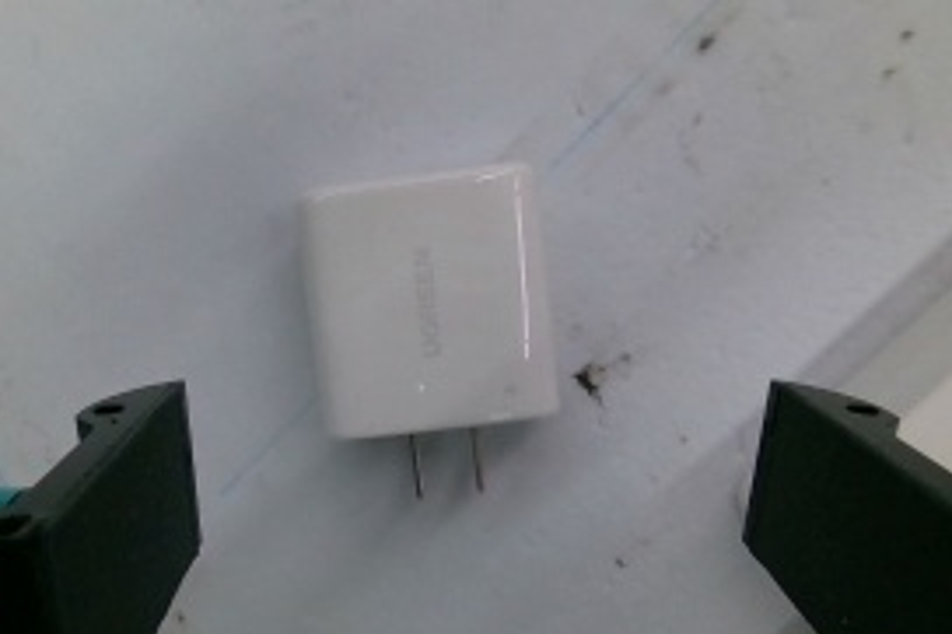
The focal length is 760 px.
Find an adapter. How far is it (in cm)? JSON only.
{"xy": [425, 264], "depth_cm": 14.0}
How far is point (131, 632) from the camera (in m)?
0.09
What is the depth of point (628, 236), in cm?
16.7
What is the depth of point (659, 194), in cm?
16.5
